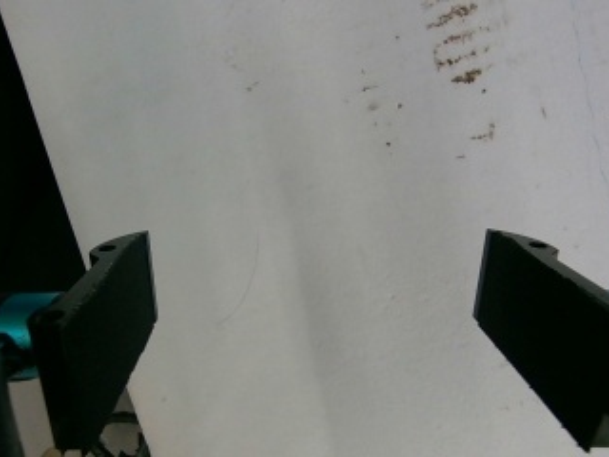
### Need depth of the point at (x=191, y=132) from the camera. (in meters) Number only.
0.228

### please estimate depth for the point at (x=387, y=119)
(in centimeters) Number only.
23.4

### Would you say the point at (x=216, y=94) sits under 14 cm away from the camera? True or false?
False

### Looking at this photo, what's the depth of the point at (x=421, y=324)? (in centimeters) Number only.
24.8

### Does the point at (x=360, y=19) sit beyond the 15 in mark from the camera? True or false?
False

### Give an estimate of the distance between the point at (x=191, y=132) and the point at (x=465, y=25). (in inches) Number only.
6.3

